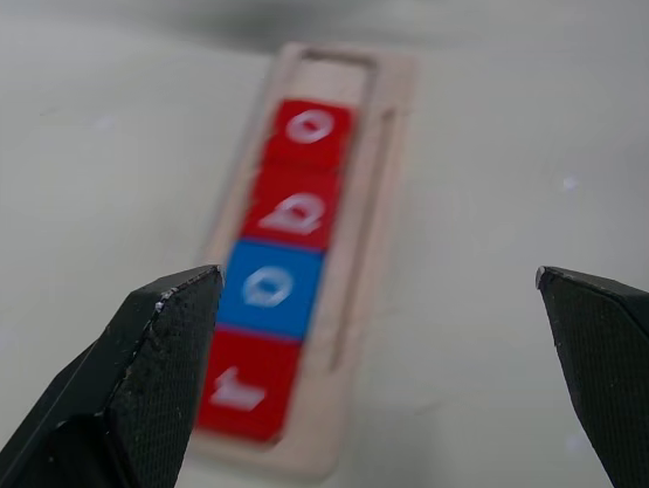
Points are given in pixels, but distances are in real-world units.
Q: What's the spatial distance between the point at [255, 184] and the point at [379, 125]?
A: 0.055 metres
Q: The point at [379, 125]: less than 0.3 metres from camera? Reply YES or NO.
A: YES
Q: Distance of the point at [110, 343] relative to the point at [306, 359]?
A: 0.084 metres
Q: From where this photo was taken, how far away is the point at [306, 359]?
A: 0.144 metres
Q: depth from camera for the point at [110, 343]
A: 0.066 metres
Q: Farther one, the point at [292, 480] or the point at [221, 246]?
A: The point at [221, 246]
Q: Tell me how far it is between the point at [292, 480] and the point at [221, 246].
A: 0.079 metres
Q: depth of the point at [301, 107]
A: 0.182 metres
